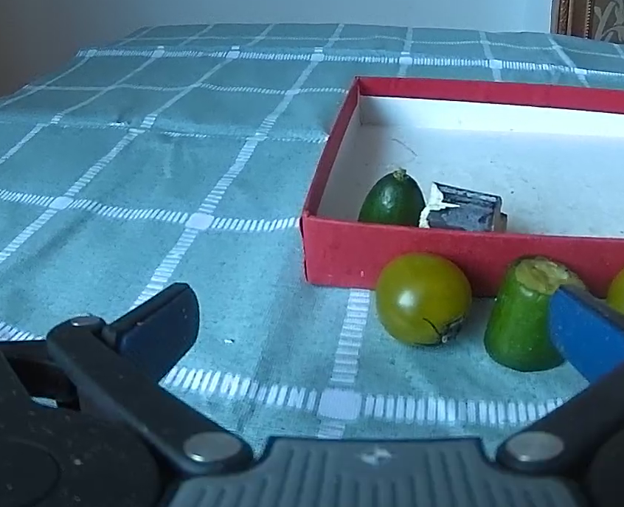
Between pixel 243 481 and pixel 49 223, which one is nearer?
pixel 243 481

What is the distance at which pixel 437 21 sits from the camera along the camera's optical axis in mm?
832

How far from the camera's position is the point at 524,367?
0.181 metres

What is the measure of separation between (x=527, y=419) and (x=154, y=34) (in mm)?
654

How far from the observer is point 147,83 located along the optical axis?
1.512 feet

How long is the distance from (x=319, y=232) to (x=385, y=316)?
0.142ft

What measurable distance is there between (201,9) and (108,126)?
53.4 centimetres

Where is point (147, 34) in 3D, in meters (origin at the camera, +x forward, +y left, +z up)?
(0.664, 0.225, 0.280)

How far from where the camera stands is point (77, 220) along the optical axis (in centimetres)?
27.6

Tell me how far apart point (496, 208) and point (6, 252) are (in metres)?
0.231

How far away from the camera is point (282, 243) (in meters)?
0.252

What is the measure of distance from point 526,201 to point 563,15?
676mm

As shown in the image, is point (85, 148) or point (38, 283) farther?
point (85, 148)

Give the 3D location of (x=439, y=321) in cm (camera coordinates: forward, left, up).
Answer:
(18.1, -4.2, -2.4)

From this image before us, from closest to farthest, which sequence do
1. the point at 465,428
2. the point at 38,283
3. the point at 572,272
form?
the point at 465,428 < the point at 572,272 < the point at 38,283

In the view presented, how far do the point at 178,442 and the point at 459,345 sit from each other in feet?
0.478

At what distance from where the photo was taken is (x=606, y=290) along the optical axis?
196 mm

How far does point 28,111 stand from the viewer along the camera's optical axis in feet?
1.371

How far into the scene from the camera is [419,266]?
0.189m

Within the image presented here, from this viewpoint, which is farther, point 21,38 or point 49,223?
point 21,38

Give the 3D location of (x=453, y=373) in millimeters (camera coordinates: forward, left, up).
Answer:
(185, -48, -43)

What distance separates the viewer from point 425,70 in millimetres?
477

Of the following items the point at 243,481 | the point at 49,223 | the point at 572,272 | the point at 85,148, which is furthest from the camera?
the point at 85,148
